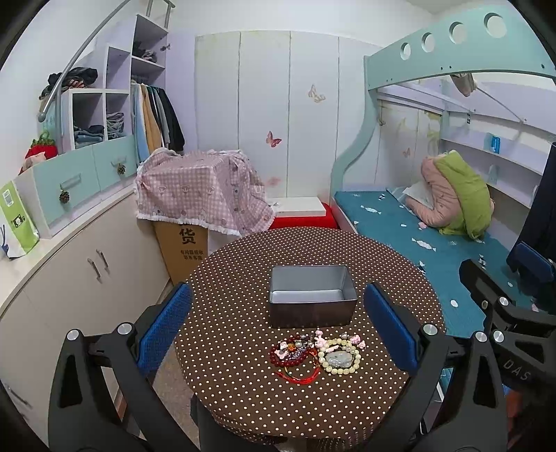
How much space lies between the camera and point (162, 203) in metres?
1.032

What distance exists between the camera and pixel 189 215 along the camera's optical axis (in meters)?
1.093

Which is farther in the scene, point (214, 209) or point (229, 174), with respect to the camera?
point (229, 174)

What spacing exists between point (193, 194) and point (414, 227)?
1.363m

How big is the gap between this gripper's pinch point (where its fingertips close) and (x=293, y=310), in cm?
21.1

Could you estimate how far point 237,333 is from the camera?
326mm

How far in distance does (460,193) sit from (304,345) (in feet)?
4.540

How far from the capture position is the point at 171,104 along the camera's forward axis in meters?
1.334

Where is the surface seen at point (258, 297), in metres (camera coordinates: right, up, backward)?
(-0.040, -0.146, -0.410)

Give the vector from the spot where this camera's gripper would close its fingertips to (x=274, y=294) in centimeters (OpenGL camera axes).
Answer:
(-0.7, -10.5, -27.9)

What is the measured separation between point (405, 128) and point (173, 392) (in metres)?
2.491

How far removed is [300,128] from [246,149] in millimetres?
463

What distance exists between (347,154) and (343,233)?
4.057 feet

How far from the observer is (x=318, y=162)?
1.695 meters

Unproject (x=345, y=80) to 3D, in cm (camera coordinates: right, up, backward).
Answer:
(54.2, 115.1, -137.3)

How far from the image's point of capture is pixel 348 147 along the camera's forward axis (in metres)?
1.632

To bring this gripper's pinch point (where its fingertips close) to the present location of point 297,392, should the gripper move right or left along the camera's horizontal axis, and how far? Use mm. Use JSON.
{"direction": "right", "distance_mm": 27}

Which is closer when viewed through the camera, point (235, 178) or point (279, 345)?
point (279, 345)

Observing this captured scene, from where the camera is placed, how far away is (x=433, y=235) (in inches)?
43.85

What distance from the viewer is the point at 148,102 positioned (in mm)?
1011

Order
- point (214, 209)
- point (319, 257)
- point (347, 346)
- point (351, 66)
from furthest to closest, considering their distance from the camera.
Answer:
point (351, 66) → point (214, 209) → point (319, 257) → point (347, 346)

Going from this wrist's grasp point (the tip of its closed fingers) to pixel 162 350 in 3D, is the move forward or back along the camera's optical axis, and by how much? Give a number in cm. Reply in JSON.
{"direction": "back", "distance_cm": 6.2}

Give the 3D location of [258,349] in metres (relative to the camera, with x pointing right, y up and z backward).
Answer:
(-0.032, -0.201, -0.299)

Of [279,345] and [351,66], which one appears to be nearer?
[279,345]

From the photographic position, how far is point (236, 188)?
4.547 ft

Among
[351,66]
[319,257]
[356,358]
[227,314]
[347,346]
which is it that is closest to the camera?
[356,358]

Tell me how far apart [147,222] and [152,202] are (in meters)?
0.130
